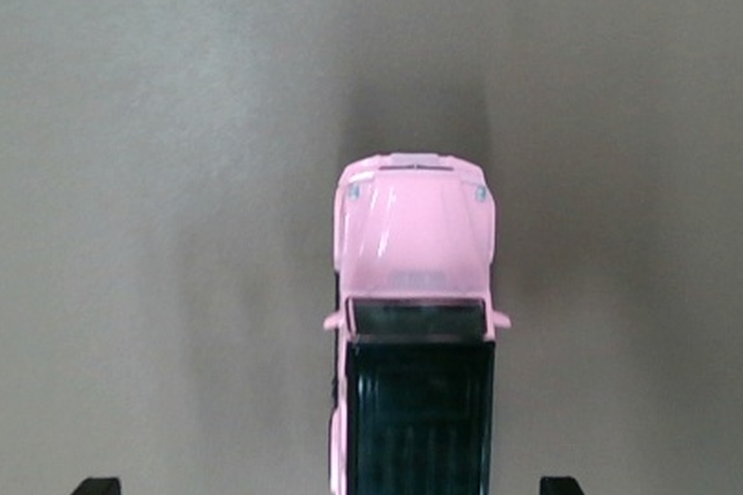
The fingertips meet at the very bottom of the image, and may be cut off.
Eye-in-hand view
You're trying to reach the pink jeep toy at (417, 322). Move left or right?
Right, I think.
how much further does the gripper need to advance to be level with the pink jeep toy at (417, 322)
Roughly 0.030 m ahead of the tips.
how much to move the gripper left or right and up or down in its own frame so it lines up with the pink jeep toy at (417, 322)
Move 0.021 m right and 0.034 m up.
